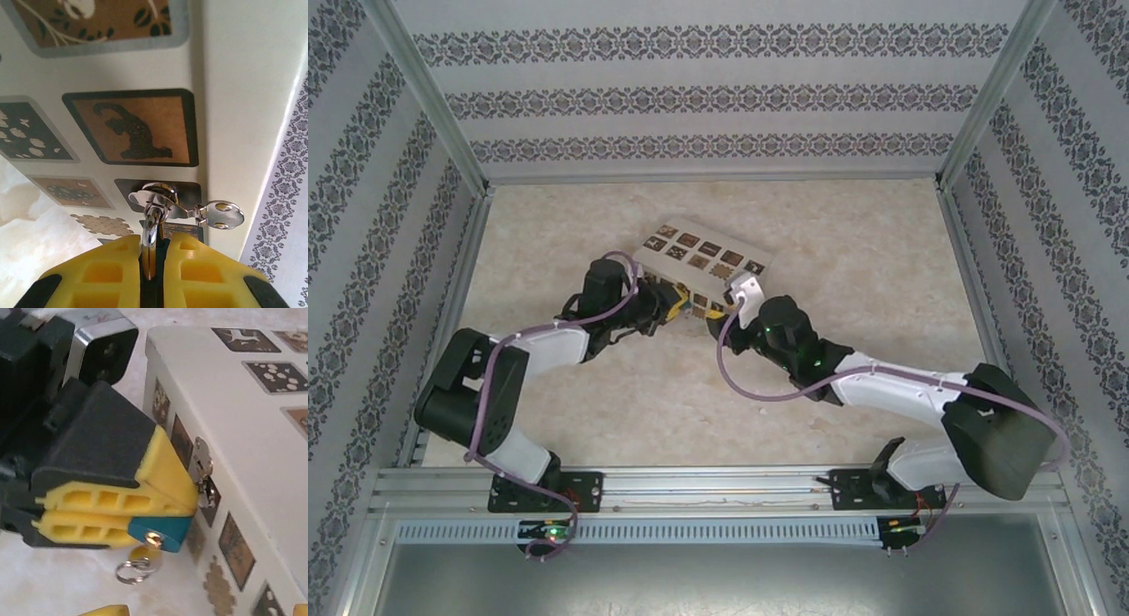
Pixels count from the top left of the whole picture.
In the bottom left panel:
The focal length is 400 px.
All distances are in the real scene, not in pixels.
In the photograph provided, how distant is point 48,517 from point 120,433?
0.045m

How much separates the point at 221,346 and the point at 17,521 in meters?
0.154

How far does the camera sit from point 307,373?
0.235 meters

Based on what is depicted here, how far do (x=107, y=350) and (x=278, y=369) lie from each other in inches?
3.91

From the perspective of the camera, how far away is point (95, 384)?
0.603 ft

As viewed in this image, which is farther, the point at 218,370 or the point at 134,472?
the point at 218,370

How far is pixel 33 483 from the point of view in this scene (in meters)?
0.151

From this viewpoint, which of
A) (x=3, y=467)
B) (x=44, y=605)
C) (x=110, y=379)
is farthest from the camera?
(x=44, y=605)

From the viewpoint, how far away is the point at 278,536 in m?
0.139

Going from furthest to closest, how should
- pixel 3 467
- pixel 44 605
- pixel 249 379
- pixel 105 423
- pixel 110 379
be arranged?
pixel 44 605, pixel 110 379, pixel 249 379, pixel 105 423, pixel 3 467

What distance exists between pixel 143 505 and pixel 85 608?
0.132 metres

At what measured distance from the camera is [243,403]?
0.657 feet

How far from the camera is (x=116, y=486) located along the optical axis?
0.158m

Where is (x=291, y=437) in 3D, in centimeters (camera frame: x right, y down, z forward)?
(6.5, -1.2, 18.2)

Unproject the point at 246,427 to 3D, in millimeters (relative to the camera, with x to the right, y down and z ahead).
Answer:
(44, -17, 186)

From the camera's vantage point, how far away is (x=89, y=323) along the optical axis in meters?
0.216

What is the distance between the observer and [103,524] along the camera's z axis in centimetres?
17.7

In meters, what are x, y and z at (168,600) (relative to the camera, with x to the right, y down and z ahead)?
(0.010, 0.092, 0.263)

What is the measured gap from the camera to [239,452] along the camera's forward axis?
17.2 cm

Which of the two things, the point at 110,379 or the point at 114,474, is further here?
the point at 110,379

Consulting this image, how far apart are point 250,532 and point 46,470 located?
0.260 feet

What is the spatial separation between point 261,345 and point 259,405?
0.248ft

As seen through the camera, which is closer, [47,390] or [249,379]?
[47,390]
